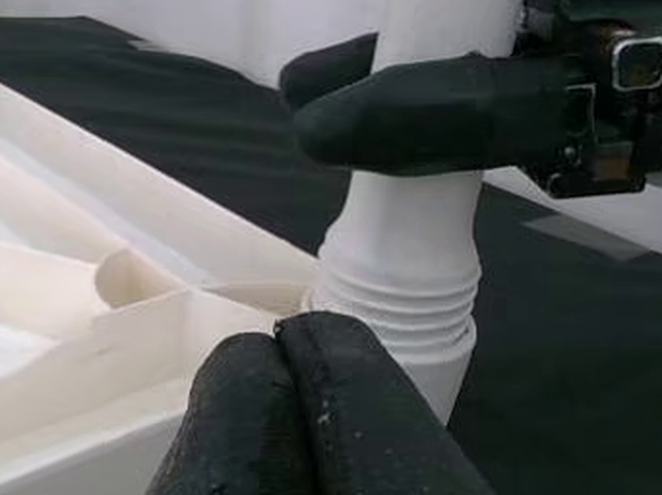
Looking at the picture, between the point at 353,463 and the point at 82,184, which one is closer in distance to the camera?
the point at 353,463

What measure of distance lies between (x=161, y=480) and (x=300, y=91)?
201 mm

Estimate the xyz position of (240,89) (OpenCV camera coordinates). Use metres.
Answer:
(-0.078, -0.135, 0.689)

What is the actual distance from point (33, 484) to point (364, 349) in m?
0.117

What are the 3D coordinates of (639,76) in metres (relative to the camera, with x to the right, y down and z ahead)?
(0.073, -0.041, 0.205)

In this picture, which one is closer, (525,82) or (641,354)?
(525,82)

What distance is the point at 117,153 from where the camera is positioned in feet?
1.070

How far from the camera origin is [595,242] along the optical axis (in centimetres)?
47.6

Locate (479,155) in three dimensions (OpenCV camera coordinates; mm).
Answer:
(35, -22, 203)

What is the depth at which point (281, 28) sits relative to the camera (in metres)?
0.737

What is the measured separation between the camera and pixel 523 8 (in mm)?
217

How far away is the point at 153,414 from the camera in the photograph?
19.4cm

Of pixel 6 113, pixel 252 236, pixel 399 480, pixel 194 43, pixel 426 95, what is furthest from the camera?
pixel 194 43

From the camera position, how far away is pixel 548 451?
284mm

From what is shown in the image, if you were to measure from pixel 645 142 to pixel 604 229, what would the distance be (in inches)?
12.56

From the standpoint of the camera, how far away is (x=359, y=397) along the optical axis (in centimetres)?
7.5

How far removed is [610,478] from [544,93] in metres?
0.141

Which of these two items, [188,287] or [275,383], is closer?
[275,383]

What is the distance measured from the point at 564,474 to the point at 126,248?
16.0 cm

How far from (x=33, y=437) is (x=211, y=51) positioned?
0.672 meters

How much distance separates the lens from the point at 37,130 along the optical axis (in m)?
0.375

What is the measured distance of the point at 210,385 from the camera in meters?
0.080

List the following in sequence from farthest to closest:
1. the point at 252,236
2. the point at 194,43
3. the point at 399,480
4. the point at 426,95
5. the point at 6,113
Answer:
the point at 194,43 → the point at 6,113 → the point at 252,236 → the point at 426,95 → the point at 399,480
